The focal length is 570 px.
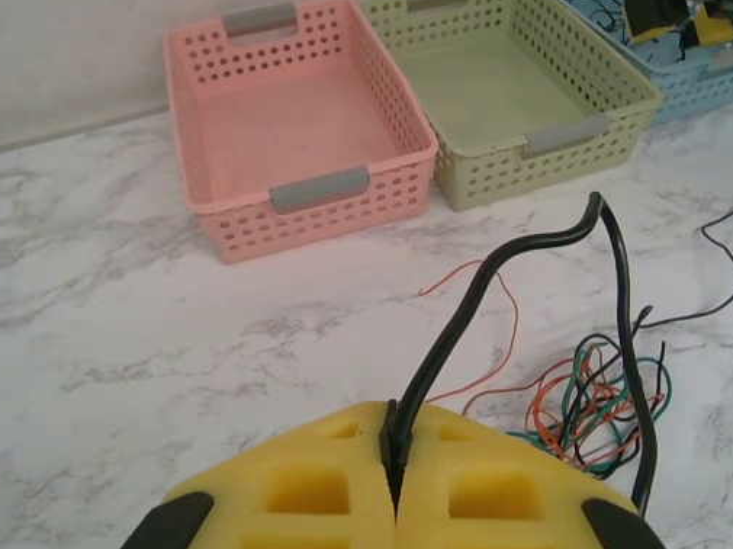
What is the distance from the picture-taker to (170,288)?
49.7 centimetres

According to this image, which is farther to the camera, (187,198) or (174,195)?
(174,195)

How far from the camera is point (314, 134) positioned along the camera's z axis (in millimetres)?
606

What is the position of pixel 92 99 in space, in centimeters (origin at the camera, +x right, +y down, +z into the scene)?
(-31.6, -20.2, 65.8)

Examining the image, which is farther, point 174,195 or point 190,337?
point 174,195

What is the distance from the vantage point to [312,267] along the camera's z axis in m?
0.501

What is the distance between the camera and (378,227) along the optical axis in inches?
20.68

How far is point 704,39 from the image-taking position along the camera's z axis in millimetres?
511

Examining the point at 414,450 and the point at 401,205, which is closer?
the point at 414,450

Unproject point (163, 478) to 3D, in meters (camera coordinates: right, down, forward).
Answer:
(-0.139, 0.140, 0.396)

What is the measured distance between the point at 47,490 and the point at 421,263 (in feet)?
1.065

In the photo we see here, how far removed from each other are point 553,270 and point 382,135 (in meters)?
0.233

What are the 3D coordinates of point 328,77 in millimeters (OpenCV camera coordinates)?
(-45, -233, 669)

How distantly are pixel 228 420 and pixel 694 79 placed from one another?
0.532m

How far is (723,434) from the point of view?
384mm

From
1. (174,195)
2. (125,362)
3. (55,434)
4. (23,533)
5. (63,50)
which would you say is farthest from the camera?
(63,50)

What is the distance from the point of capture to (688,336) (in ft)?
1.421

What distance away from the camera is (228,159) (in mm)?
590

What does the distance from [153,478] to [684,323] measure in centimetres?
41.6

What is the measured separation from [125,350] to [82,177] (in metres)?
0.233

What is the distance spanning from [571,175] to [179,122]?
37.0 cm

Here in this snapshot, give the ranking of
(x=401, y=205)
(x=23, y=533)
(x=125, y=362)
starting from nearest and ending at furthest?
1. (x=23, y=533)
2. (x=125, y=362)
3. (x=401, y=205)

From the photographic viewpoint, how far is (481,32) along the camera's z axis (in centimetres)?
69.2
